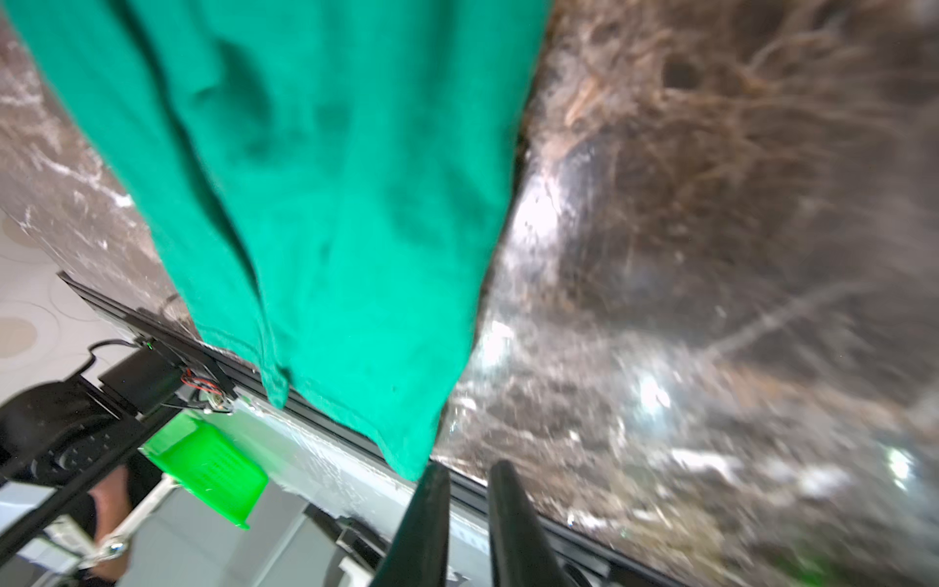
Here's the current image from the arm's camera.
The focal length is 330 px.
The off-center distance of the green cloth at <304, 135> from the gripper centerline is 4.7 cm left.
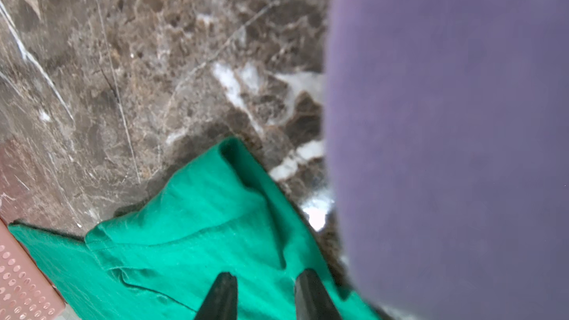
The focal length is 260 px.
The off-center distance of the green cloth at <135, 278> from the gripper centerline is 9.8 cm left.
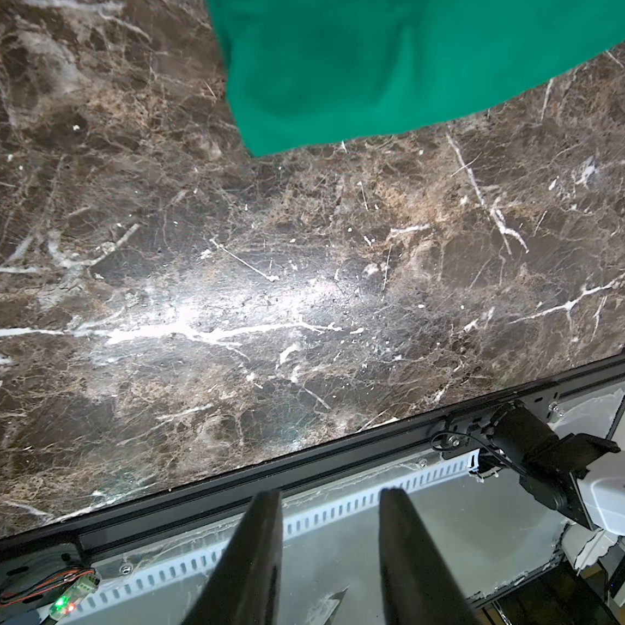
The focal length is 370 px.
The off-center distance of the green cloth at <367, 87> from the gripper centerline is 2.7 cm right.
